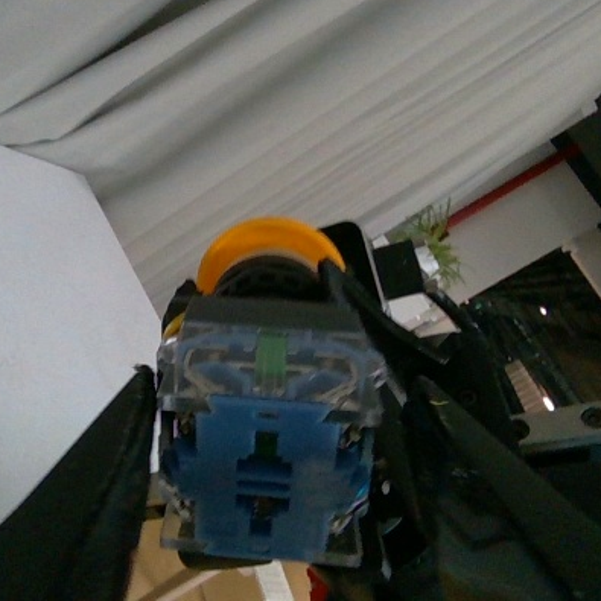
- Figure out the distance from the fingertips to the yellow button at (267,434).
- 0.013 m, roughly.
